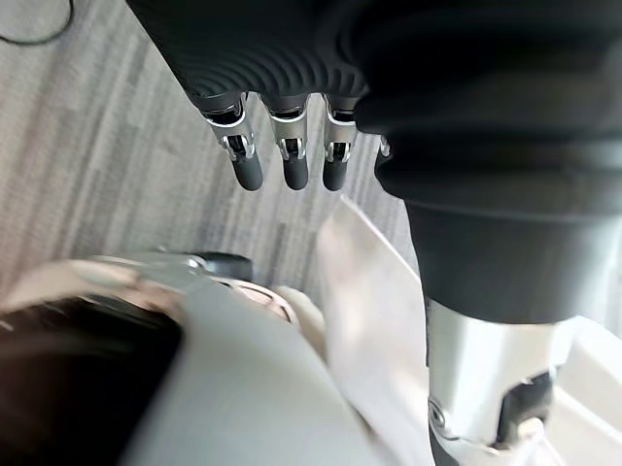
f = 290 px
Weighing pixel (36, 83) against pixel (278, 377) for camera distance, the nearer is pixel (278, 377).
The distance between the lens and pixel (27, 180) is 49.2 cm.
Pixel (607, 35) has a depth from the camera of 4.1 cm.
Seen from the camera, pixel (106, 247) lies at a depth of 51.7 cm.
